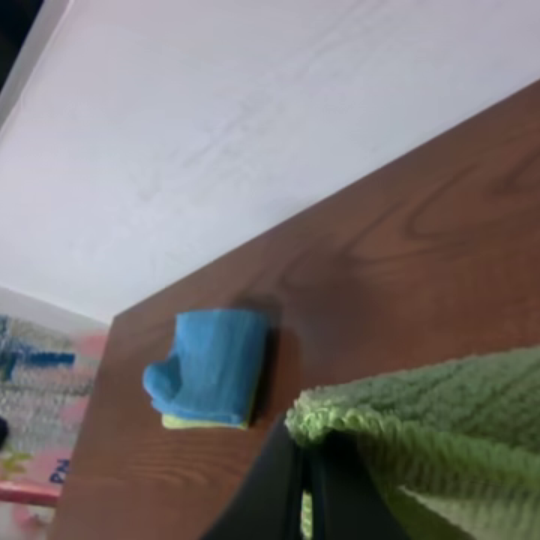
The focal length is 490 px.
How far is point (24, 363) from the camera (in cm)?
117.3
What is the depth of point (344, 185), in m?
0.658
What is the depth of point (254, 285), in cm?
70.3
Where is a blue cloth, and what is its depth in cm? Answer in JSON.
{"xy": [200, 384], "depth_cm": 57.5}
